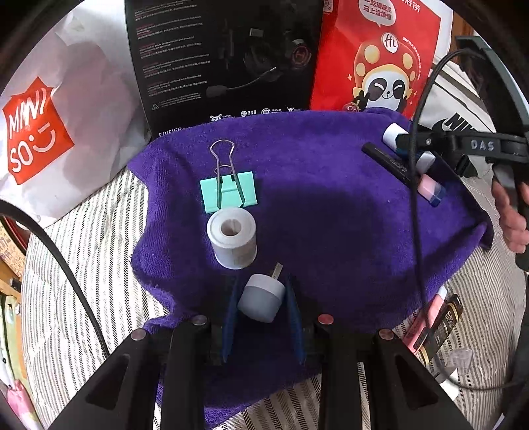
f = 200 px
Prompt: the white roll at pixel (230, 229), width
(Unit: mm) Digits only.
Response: 26

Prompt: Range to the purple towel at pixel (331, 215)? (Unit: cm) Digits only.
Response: 15.9

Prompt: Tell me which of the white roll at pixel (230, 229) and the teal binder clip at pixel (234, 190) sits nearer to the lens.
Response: white roll

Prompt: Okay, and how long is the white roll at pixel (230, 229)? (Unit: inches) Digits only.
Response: 1.5

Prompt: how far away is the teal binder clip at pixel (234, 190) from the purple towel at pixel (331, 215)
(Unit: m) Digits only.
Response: 0.080

